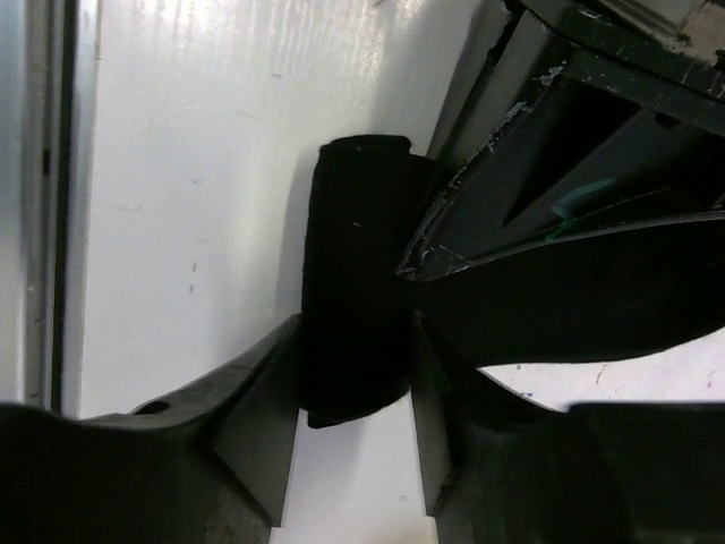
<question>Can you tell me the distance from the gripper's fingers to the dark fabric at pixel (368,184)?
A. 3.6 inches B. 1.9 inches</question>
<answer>B</answer>
